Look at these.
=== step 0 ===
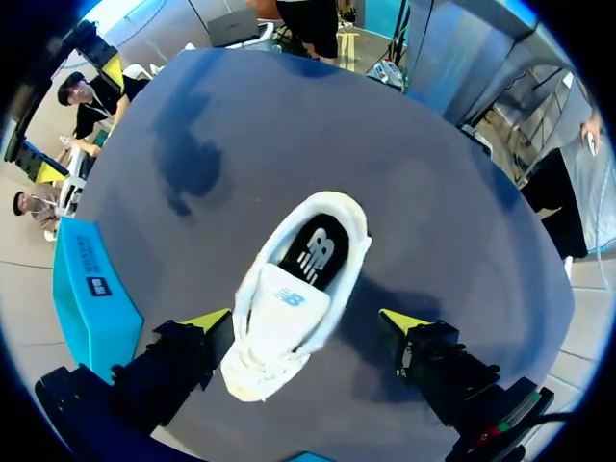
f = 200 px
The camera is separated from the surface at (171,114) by 0.349m.
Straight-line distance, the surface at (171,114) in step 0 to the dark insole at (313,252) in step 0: 0.479m.
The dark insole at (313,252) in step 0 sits 0.212m from the camera.
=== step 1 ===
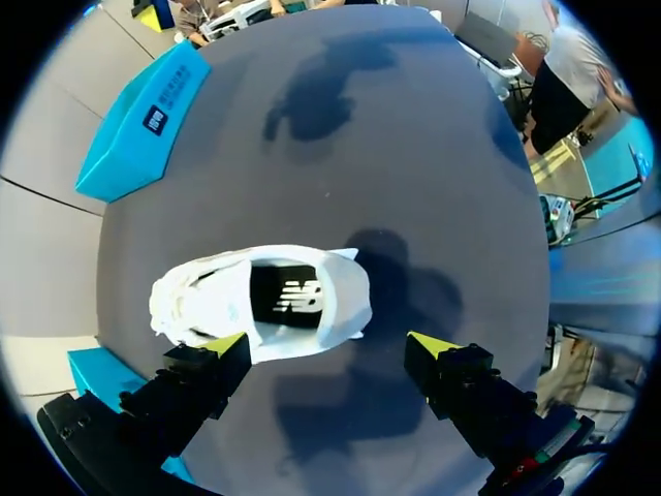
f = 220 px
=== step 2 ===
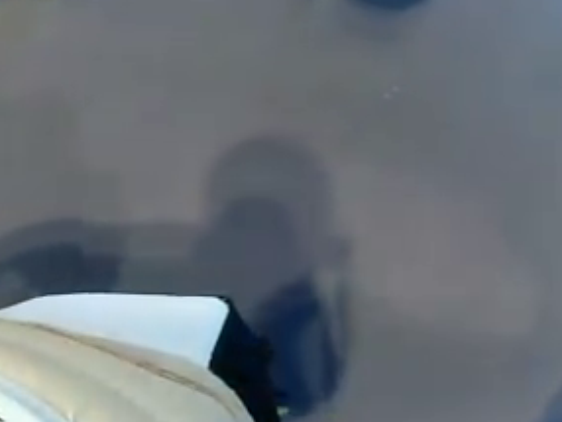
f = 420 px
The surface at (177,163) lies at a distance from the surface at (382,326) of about 0.225m.
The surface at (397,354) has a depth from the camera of 0.345m.
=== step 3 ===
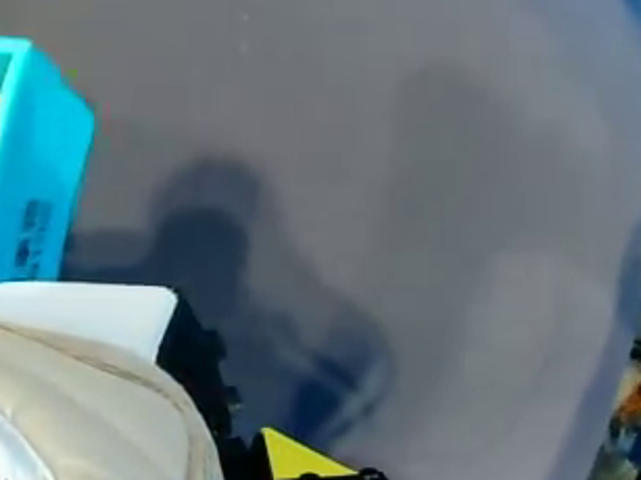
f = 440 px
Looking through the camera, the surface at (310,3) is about 0.349m away.
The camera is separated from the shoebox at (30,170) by 0.210m.
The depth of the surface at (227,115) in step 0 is 0.317m.
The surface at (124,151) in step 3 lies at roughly 0.312m from the camera.
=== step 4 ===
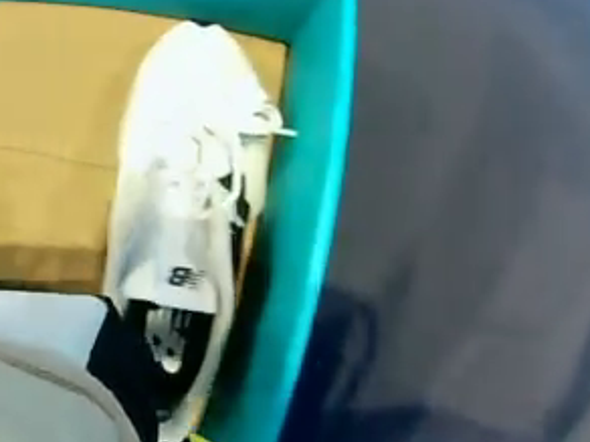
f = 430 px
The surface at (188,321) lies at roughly 0.277m from the camera.
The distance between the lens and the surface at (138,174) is 0.237m.
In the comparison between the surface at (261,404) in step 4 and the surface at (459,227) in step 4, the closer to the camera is the surface at (261,404) in step 4.
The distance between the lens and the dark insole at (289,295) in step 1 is 0.199m.
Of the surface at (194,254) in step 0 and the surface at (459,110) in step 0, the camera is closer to the surface at (194,254) in step 0.
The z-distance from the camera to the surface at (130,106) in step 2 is 0.344m.
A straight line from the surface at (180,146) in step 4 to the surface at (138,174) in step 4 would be 0.030m long.
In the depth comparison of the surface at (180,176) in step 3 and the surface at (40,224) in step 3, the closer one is the surface at (40,224) in step 3.
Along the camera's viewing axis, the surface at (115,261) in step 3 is 0.311m out.
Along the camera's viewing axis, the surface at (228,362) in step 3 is 0.333m out.
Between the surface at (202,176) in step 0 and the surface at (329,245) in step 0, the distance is 0.247m.
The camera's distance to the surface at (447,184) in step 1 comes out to 0.230m.
